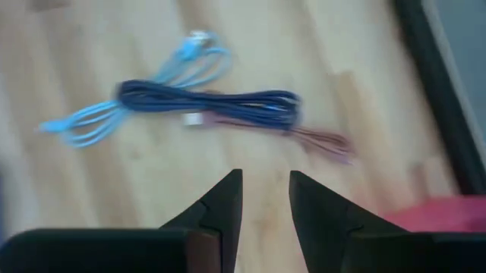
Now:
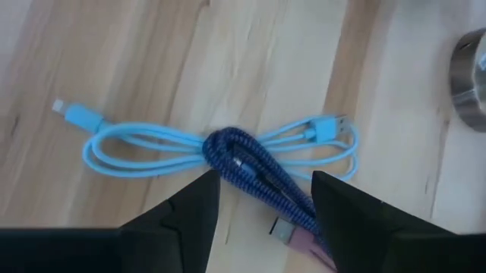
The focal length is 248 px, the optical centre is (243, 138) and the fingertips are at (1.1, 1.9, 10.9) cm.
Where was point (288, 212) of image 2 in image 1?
[188, 105]
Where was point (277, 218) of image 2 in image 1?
[183, 114]
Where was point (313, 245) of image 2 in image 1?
[215, 117]
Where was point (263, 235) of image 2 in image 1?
[184, 129]
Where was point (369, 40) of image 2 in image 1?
out of view
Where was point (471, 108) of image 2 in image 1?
out of view
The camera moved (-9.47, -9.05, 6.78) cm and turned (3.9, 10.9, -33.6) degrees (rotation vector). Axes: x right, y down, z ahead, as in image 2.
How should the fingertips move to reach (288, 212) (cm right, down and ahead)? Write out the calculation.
Match in image 1: (188, 105)
Lens distortion: small
With the camera's turn undone = (188, 105) rotated by (-3.9, -10.9, 33.6) degrees = (164, 80)
Disparity in y = 80 − 212 = -132 px
Pixels from centre = 80 − 138 = -58 px
Depth = (focal length × move down − pixels from centre × move ahead) / disparity = (248 × (-9.05) − (-58) × 6.78) / (-132) = (-2244.4 − (-393.24)) / (-132) = -1851.16 / (-132) = 14.0 cm
Right of the camera = (x − centre x) × depth / focal length = (288 − 243) × 14.0 / 248 = 2.5 cm
Down from the camera = (y − centre y) × depth / focal length = (212 − 138) × 14.0 / 248 = 4.2 cm
Offset = (right, down, depth) − fingertips = (2.5, 4.2, 14.0) − (1.1, 1.9, 10.9) = (1.4, 2.3, 3.1) cm
Between the fingers? no
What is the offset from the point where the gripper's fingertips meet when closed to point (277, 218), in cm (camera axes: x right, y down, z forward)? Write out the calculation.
Match in image 1: (183, 114)
Lens distortion: small
With the camera's turn undone = (183, 114) rotated by (-3.9, -10.9, 33.6) degrees = (154, 85)
Disparity in y = 85 − 218 = -133 px
Pixels from centre = 85 − 138 = -53 px
Depth = (focal length × move down − pixels from centre × move ahead) / disparity = (248 × (-9.05) − (-53) × 6.78) / (-133) = (-2244.4 − (-359.34)) / (-133) = -1885.06 / (-133) = 14.2 cm
Right of the camera = (x − centre x) × depth / focal length = (277 − 243) × 14.2 / 248 = 1.9 cm
Down from the camera = (y − centre y) × depth / focal length = (218 − 138) × 14.2 / 248 = 4.6 cm
Offset = (right, down, depth) − fingertips = (1.9, 4.6, 14.2) − (1.1, 1.9, 10.9) = (0.8, 2.7, 3.3) cm
Between the fingers? no
